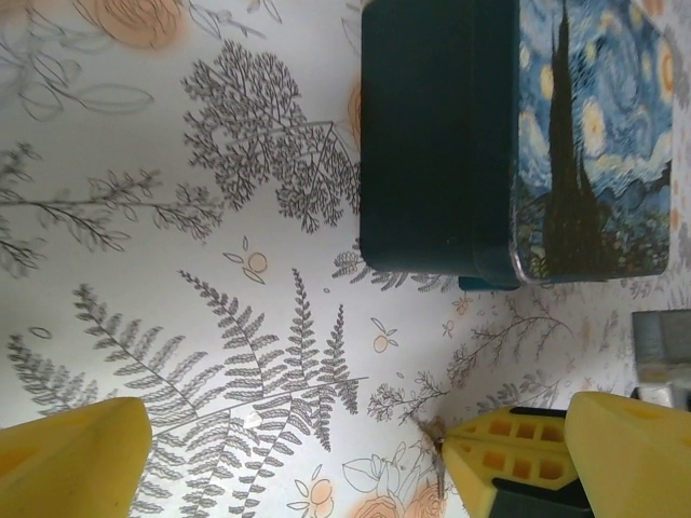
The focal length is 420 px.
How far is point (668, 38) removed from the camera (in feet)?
1.62

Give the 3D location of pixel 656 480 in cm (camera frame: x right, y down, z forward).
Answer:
(5.0, 3.6, 6.8)

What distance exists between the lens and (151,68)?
0.429 feet

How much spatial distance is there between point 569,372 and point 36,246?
34.7 cm

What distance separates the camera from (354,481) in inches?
7.31

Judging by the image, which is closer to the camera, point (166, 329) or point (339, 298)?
point (166, 329)

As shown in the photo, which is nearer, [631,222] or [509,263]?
[509,263]

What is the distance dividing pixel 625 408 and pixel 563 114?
108mm

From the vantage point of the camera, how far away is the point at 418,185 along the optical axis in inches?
6.23

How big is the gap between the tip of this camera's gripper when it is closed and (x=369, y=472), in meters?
0.12

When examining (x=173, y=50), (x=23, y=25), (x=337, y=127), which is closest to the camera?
(x=23, y=25)

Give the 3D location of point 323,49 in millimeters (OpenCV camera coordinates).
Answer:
(-11, -87, 173)

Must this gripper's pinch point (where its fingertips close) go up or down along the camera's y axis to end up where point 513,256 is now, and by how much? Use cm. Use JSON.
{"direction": "up", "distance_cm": 3.5}

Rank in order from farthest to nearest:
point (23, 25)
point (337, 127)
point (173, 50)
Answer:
point (337, 127) → point (173, 50) → point (23, 25)

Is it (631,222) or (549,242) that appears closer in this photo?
(549,242)

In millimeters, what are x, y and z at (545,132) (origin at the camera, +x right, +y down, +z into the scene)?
(66, -43, 141)

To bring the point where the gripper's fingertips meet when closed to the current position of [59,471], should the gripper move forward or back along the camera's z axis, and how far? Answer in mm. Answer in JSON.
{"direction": "back", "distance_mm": 26}

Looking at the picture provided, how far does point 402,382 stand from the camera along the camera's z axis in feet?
0.67

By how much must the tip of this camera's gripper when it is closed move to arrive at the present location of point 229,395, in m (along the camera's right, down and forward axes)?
(-0.044, 0.014, 0.055)

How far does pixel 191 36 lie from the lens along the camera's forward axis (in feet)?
0.46

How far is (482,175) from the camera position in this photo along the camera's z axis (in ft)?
0.44

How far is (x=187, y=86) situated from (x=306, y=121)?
0.05 metres

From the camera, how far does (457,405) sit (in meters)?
0.23

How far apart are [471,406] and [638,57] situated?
19.8 cm

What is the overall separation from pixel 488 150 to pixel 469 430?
5.75 inches

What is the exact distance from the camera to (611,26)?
0.575ft

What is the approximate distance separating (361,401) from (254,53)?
0.15 m
